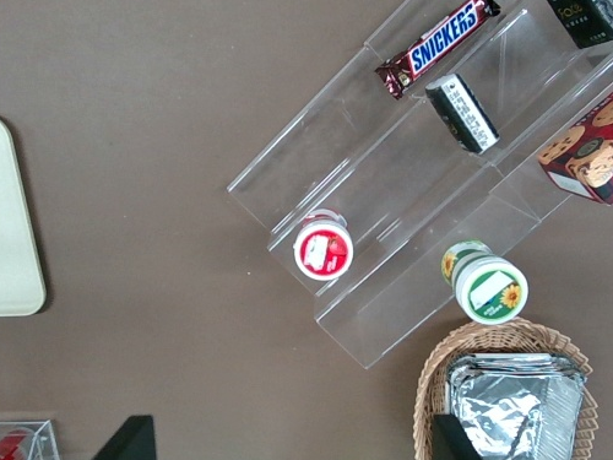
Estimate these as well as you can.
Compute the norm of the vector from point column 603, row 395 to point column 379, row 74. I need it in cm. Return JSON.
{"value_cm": 51.2}
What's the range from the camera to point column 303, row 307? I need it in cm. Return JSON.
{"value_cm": 61.7}
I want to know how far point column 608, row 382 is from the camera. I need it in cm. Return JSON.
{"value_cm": 62.3}
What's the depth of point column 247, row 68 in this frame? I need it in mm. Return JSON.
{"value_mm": 552}
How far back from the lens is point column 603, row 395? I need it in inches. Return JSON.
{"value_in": 24.7}
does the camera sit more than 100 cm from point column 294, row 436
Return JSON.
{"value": false}
